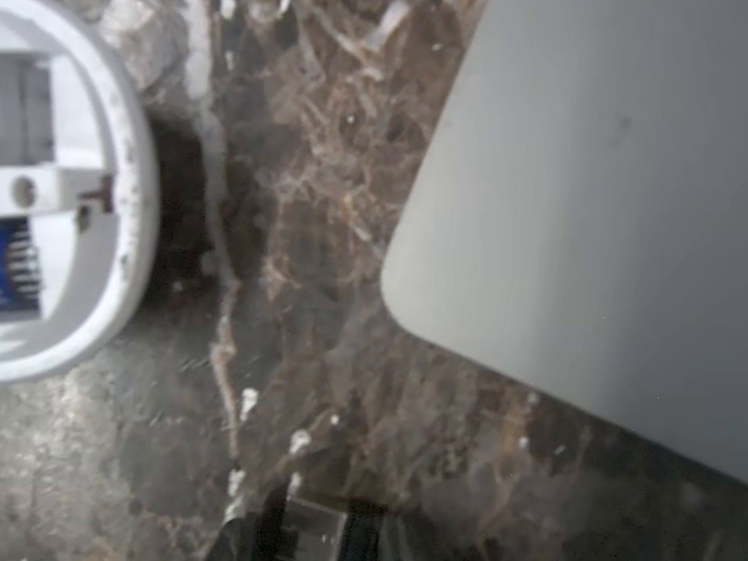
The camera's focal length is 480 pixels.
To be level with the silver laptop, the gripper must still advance 1.8cm.
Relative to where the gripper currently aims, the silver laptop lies 7.0cm to the right and 5.4cm up.
